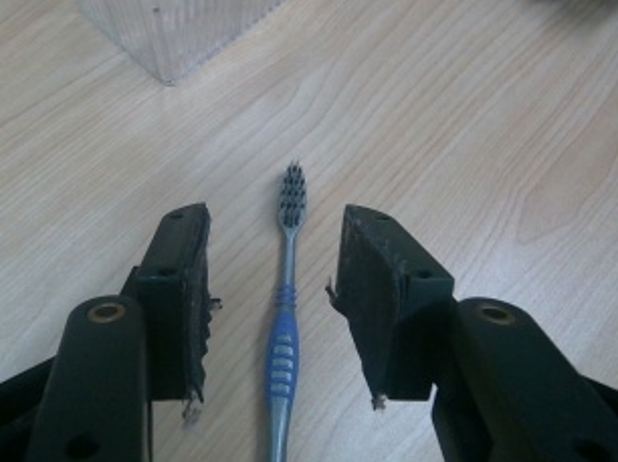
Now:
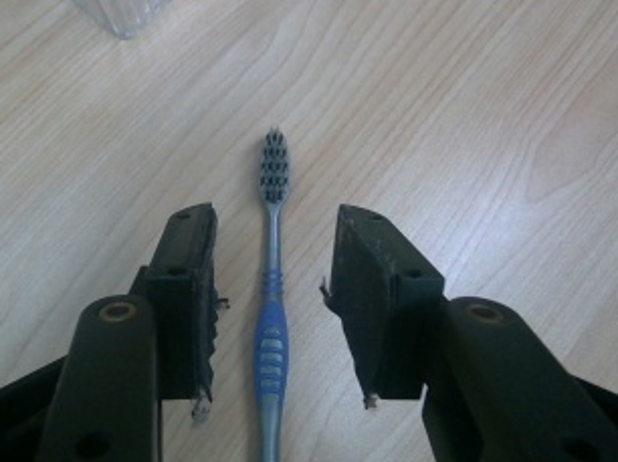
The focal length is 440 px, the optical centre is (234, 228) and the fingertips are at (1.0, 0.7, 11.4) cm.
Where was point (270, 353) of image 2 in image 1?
[282, 359]
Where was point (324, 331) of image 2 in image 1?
[334, 345]
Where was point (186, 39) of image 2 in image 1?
[221, 89]
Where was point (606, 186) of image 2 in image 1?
[589, 234]
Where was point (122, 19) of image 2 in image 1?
[170, 68]
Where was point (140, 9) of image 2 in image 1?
[185, 62]
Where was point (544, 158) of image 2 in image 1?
[531, 207]
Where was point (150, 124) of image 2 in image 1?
[185, 155]
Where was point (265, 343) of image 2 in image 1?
[277, 350]
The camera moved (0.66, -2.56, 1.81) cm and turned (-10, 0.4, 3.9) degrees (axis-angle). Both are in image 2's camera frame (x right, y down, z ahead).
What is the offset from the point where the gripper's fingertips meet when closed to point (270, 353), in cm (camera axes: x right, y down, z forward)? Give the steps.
In image 1: (282, 359)
Lens distortion: small
Without the rotation = (282, 359) rotated by (10, -0.4, -3.9) degrees = (283, 275)
Parallax in y = 275 - 353 = -78 px
Pixels from centre = 275 - 228 = 47 px
Depth = (focal length · move down - pixels from centre · move ahead) / parallax = (440 · (-2.56) - 47 · 1.81) / (-78) = (-1126.4 - 85.07) / (-78) = -1211.47 / (-78) = 15.5 cm
Right of the camera = (x - centre x) · depth / focal length = (270 - 234) · 15.5 / 440 = 1.3 cm
Down from the camera = (y - centre y) · depth / focal length = (353 - 228) · 15.5 / 440 = 4.4 cm
Offset = (right, down, depth) - fingertips = (1.3, 4.4, 15.5) - (1.0, 0.7, 11.4) = (0.3, 3.7, 4.1) cm
Between the fingers? no
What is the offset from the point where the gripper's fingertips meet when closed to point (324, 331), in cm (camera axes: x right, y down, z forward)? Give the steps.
In image 1: (334, 345)
Lens distortion: small
Without the rotation = (334, 345) rotated by (10, -0.4, -3.9) degrees = (333, 259)
Parallax in y = 259 - 331 = -72 px
Pixels from centre = 259 - 228 = 31 px
Depth = (focal length · move down - pixels from centre · move ahead) / parallax = (440 · (-2.56) - 31 · 1.81) / (-72) = (-1126.4 - 56.11) / (-72) = -1182.51 / (-72) = 16.4 cm
Right of the camera = (x - centre x) · depth / focal length = (324 - 234) · 16.4 / 440 = 3.4 cm
Down from the camera = (y - centre y) · depth / focal length = (331 - 228) · 16.4 / 440 = 3.8 cm
Offset = (right, down, depth) - fingertips = (3.4, 3.8, 16.4) - (1.0, 0.7, 11.4) = (2.4, 3.1, 5.0) cm
Between the fingers? no
